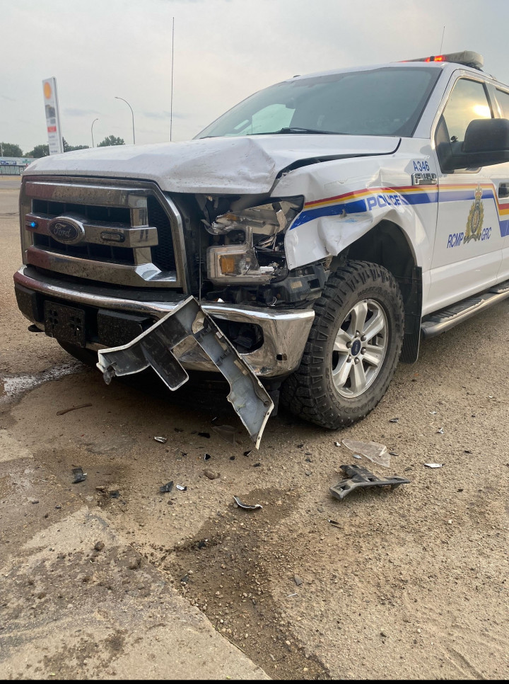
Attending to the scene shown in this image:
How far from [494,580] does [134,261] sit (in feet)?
6.66

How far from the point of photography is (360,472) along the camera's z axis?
261cm

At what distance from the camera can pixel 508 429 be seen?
10.5 feet

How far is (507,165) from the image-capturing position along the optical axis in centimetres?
445

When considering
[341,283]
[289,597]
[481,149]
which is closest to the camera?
[289,597]

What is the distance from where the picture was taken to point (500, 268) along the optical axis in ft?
15.6

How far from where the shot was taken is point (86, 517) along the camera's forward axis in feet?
7.42

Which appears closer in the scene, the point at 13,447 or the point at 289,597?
the point at 289,597

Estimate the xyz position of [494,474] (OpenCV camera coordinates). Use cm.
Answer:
(119, 65, 271)

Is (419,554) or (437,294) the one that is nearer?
(419,554)

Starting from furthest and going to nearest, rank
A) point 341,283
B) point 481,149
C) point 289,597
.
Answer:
point 481,149, point 341,283, point 289,597

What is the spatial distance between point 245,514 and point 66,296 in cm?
148

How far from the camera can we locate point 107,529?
219cm

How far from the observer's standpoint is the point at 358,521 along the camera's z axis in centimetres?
232

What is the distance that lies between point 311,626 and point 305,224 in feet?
5.42

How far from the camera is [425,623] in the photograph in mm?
1781

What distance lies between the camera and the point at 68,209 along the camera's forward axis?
293 centimetres

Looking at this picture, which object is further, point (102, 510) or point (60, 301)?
point (60, 301)

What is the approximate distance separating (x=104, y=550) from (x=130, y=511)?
0.26m

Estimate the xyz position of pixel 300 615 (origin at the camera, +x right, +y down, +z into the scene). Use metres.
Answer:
(0.15, 0.91, 1.81)

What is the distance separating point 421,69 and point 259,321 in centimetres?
247

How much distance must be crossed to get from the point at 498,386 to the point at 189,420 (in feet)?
7.26

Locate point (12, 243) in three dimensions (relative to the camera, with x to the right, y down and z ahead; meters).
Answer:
(-4.44, -1.81, 10.00)
